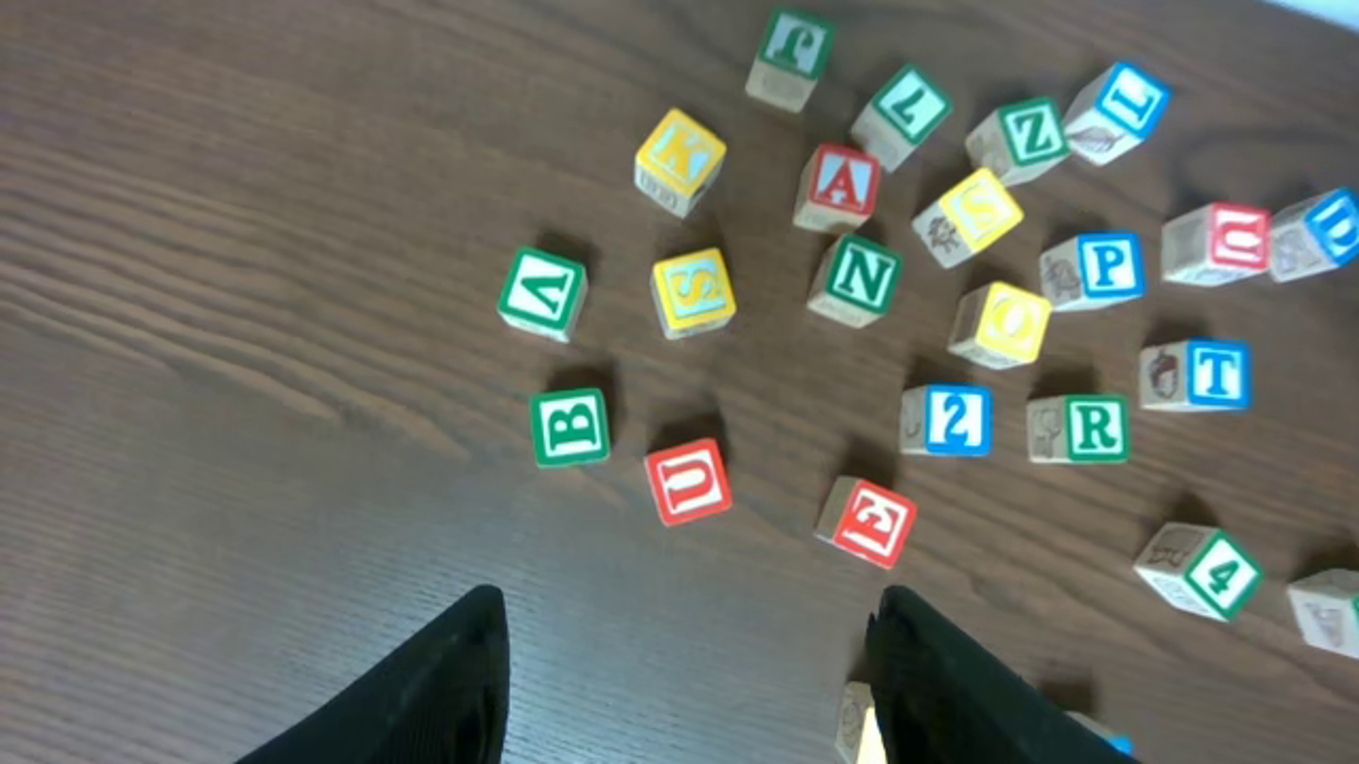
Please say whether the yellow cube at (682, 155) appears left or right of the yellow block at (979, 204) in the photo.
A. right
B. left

B. left

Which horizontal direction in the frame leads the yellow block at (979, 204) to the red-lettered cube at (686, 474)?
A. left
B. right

A. left

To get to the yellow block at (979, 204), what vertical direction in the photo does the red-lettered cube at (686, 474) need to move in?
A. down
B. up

B. up

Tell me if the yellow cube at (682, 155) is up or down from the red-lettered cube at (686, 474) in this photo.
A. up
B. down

A. up

